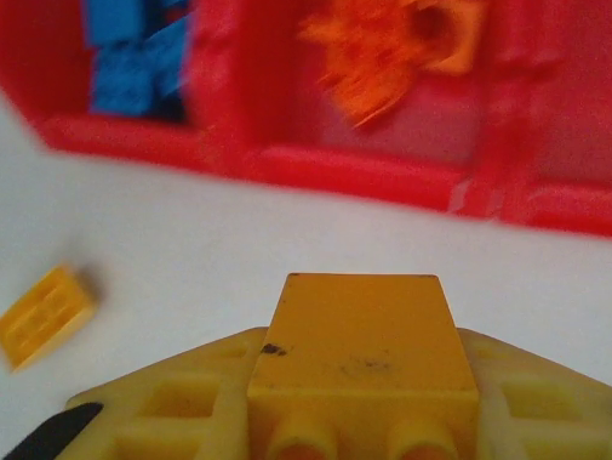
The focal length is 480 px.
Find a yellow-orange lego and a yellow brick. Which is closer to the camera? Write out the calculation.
Yellow-orange lego: pixel (56, 307), depth: about 26.9 cm
Yellow brick: pixel (365, 388), depth: about 6.3 cm
Depths: 6.3 < 26.9
Closer to the camera: yellow brick
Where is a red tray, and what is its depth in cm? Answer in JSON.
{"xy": [594, 121], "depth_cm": 23.0}
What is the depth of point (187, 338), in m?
0.274
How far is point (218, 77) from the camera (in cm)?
18.8
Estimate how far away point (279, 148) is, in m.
0.217
